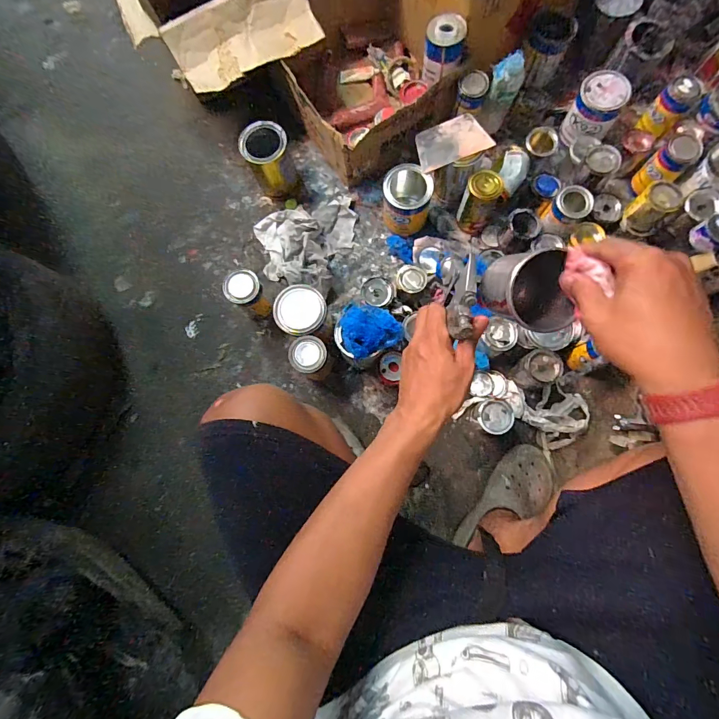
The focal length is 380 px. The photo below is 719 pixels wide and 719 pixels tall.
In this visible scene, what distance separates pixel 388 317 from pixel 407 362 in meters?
0.300

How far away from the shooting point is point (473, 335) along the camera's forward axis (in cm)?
42.0

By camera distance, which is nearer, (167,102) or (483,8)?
(483,8)

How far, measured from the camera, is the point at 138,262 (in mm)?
946

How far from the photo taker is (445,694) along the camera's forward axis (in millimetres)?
310

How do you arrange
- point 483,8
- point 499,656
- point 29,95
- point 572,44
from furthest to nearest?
point 29,95 > point 572,44 > point 483,8 > point 499,656

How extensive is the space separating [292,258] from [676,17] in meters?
0.952

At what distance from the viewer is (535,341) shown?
77.2 centimetres

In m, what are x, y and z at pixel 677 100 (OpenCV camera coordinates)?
(0.701, -0.572, 0.804)

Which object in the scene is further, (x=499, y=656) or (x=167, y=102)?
(x=167, y=102)

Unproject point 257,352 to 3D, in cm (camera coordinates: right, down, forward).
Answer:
(-24.0, -1.6, 89.7)

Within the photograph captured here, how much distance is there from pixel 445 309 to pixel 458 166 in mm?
511

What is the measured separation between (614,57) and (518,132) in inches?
9.13

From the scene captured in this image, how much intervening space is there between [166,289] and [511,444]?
33.96 inches

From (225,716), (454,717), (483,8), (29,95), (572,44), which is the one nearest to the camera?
(225,716)

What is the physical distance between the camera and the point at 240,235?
3.108ft

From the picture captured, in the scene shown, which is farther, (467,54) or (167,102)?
(167,102)

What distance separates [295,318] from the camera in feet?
2.486

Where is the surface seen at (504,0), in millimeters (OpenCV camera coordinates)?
(300, -740, 761)

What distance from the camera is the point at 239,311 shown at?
888 millimetres

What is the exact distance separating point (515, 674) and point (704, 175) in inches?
38.63

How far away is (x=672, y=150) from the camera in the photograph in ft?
2.489

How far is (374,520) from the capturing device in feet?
1.174
